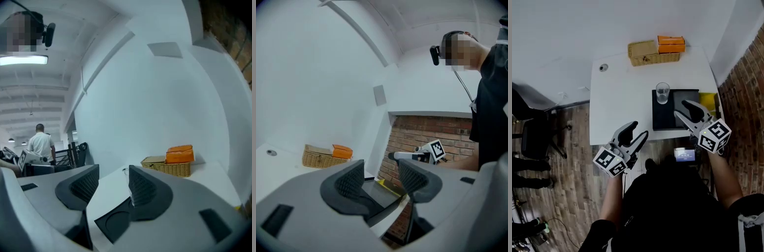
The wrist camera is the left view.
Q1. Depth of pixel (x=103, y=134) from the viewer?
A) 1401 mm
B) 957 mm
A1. B)

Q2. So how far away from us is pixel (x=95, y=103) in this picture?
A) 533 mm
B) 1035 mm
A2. B)

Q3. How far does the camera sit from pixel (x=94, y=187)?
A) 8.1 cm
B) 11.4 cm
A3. A)

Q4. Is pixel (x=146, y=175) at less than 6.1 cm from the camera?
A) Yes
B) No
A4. B)

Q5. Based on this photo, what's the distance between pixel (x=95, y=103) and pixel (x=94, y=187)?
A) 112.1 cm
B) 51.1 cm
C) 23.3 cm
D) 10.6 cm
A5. A)

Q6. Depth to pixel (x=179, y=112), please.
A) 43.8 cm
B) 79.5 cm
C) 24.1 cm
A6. A)

